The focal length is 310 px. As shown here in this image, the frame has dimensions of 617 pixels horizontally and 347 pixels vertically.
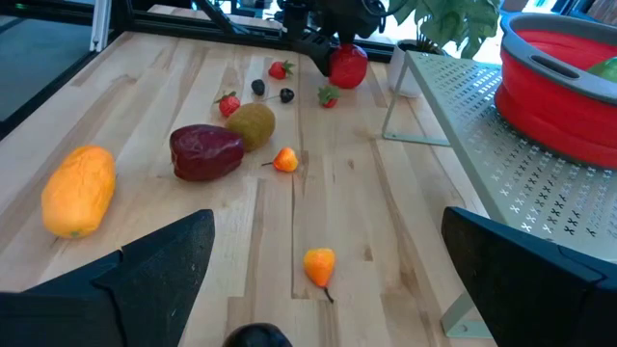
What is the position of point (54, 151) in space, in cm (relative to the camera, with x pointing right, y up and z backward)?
(-30.9, 2.3, -38.1)

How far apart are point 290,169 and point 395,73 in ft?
1.08

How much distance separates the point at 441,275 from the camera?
33.3 centimetres

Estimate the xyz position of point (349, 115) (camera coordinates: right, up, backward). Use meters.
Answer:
(0.073, 0.095, -0.538)

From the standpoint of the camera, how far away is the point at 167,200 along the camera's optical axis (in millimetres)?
353

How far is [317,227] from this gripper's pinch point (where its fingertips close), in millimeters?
251

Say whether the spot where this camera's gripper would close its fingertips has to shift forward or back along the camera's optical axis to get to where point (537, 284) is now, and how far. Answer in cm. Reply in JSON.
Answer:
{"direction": "back", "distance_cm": 4.0}

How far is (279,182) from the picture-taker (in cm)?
39.8

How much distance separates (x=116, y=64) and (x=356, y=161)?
45.9cm

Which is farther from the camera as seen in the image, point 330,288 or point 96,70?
point 96,70

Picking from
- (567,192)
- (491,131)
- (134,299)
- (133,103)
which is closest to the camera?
(134,299)

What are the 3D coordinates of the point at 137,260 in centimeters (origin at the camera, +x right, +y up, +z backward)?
(-3.7, -2.0, -6.8)

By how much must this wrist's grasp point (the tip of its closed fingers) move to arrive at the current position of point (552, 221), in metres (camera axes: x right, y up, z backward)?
(0.162, -0.017, -0.108)

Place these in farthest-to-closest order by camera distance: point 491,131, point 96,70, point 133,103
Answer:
1. point 96,70
2. point 133,103
3. point 491,131

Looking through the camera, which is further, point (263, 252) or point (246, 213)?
point (246, 213)

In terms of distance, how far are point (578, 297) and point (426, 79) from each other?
1.127 ft

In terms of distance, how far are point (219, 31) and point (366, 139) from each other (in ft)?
1.40

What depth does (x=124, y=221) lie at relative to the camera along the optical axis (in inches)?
12.80

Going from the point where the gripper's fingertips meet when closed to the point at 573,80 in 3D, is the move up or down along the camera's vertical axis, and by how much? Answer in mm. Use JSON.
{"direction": "up", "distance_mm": 78}

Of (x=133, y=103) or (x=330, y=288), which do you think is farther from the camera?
(x=133, y=103)

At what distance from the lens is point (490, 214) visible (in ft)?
0.75

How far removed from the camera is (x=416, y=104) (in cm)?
59.9

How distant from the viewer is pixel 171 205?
13.69 inches

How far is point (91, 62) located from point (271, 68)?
0.32 m

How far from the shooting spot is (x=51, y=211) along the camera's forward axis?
281mm

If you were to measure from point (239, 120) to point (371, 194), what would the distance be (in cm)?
19.6

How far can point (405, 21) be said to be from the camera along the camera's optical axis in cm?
50.2
